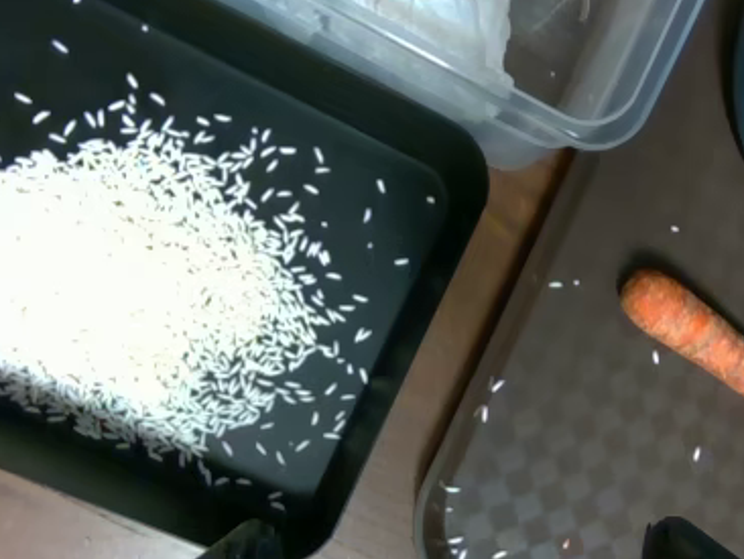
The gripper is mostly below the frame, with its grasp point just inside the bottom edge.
does the carrot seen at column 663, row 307 fall within 4 inches of gripper tips
Write 1 for yes and 0 for no.
0
does the dark brown serving tray seen at column 572, row 470 fall within 14 inches of gripper tips
Write 1 for yes and 0 for no.
1
